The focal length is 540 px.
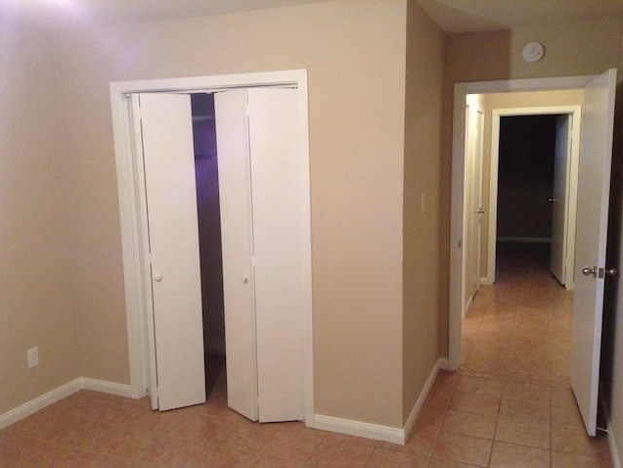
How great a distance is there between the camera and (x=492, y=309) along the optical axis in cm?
531

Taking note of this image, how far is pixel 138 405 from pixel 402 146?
226cm

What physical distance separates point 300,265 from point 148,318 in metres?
1.04

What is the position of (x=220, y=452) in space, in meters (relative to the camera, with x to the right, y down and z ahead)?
(-0.47, 1.14, 2.81)

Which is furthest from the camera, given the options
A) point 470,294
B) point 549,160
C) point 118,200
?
point 549,160

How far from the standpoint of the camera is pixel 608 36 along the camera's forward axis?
10.4ft

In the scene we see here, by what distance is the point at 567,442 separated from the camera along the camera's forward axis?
286cm

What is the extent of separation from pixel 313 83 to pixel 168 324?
1.65 metres

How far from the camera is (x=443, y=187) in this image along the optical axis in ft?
12.1

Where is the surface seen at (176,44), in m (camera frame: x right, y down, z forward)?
(-0.76, -1.07, 3.06)

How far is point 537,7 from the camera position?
114 inches

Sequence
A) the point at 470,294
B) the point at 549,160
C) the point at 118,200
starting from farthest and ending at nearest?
the point at 549,160
the point at 470,294
the point at 118,200

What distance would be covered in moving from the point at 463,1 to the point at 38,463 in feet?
10.4

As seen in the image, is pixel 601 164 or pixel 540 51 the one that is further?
pixel 540 51

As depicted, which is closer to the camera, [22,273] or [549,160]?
[22,273]

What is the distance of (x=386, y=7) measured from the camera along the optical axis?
2576 mm

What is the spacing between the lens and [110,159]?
10.9 feet

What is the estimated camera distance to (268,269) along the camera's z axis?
3.01 metres

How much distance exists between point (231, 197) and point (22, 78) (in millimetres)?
1413

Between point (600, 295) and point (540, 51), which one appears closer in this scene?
point (600, 295)

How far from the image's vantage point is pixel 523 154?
8.99m

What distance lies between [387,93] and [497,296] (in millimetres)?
3839

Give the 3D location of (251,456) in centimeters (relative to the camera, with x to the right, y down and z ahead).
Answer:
(-31, 114, 276)
